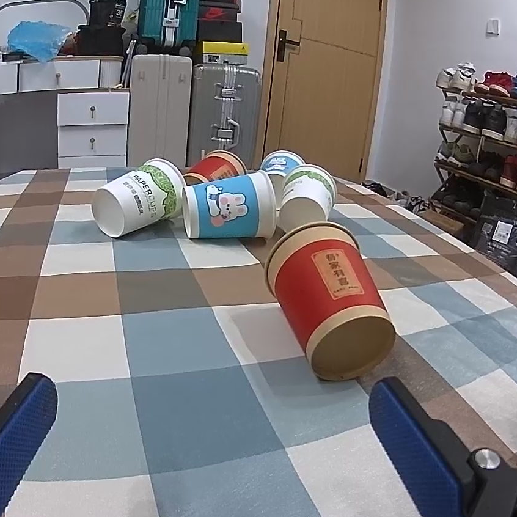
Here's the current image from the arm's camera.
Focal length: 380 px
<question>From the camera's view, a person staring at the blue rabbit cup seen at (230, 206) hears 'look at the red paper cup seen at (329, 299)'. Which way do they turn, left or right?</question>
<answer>right</answer>
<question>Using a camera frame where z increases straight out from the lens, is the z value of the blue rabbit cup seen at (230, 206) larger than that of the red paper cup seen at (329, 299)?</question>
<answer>yes</answer>
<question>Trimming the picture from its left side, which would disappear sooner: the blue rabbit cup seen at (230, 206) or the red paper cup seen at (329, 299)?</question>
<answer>the blue rabbit cup</answer>
